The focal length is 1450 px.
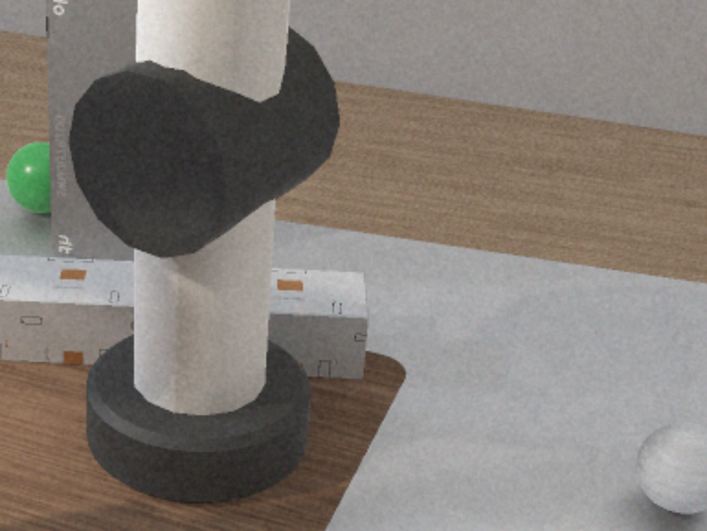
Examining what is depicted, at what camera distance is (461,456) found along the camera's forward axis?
686 mm

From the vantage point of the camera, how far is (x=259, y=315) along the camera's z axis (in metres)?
0.628

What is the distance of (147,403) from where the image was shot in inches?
25.17

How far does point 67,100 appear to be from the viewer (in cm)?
77.7

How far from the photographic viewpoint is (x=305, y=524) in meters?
0.631

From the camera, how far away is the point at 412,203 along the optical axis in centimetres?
293.9

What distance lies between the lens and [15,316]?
708mm

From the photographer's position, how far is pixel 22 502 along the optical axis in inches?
24.62

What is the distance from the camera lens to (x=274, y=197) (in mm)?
607
